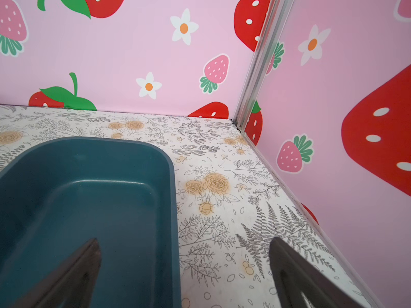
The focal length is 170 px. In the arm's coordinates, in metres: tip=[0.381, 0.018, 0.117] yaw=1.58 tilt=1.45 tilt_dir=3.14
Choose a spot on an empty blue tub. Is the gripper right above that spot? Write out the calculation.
Empty blue tub: pixel (100, 187)
Spot straight below the gripper: (174, 279)
Gap right in the picture ≈ -0.099 m
Gap up in the picture ≈ 0.120 m
Picture right, in the arm's axes = (cos(yaw), sin(yaw)) = (cos(1.58), sin(1.58)) = (-0.009, 1.000)
Picture up, in the arm's axes = (-sin(yaw), cos(yaw)) = (-1.000, -0.009)
Move = gap right · picture right + gap up · picture up = -0.099 · (-0.009, 1.000) + 0.120 · (-1.000, -0.009) = (-0.119, -0.100) m
Target = tip + move = (0.381, 0.018) + (-0.119, -0.100) = (0.262, -0.082) m
Length of the move = √((-0.119)² + (-0.100)²) = 0.155 m
Lined up (within 0.02 m)? 0.155 ≥ 0.02, so no
